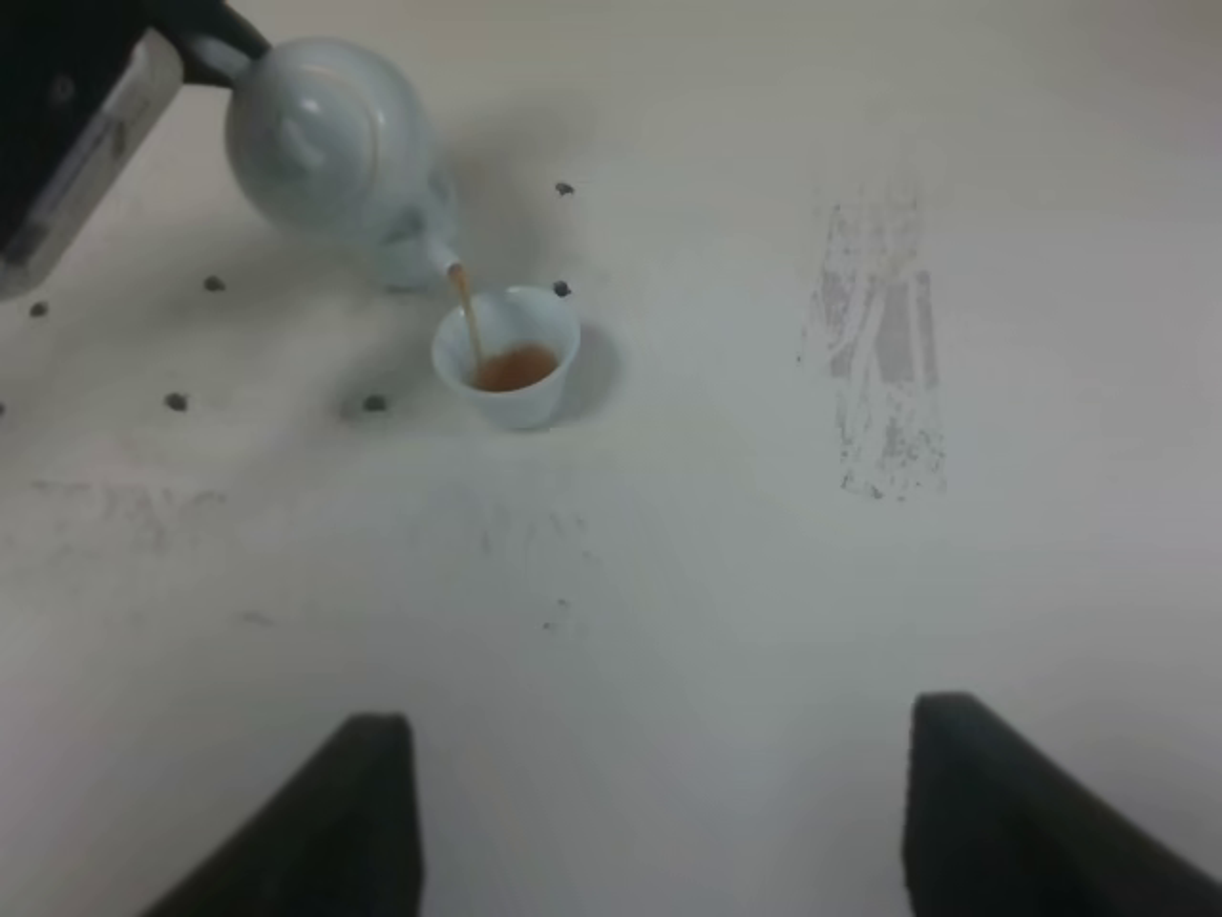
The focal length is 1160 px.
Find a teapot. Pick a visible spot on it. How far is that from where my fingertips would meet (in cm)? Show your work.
Where the fingertips would meet: at (639, 750), depth ≈ 12.0 cm
Teapot: at (329, 144), depth ≈ 40.6 cm
Ahead = object depth - fingertip depth = 40.6 - 12.0 = 28.6 cm
Right of the fingertips ≈ -10.2 cm
Down from the fingertips ≈ -14.0 cm
Distance = sqrt(ahead^2 + right^2 + down^2) = sqrt(28.6^2 + (-10.2)^2 + (-14.0)^2) = 33.4 cm
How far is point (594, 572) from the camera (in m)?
0.43
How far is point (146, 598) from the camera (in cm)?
44.0
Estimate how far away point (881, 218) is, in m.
0.54
